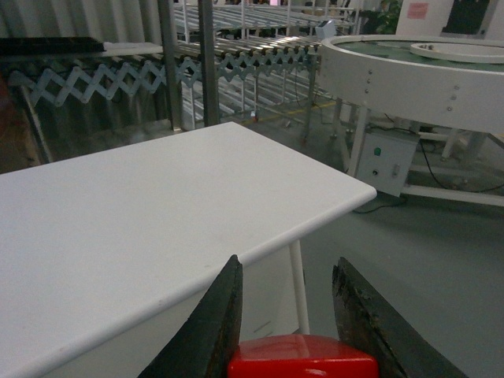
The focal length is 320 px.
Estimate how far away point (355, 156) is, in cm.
172.3
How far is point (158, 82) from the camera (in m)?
1.71
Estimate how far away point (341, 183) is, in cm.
61.9
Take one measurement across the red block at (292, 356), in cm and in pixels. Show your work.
True span ≈ 3.2 cm
Edges: (233, 356), (371, 356)
Apparent span = 371 - 233 = 138 px
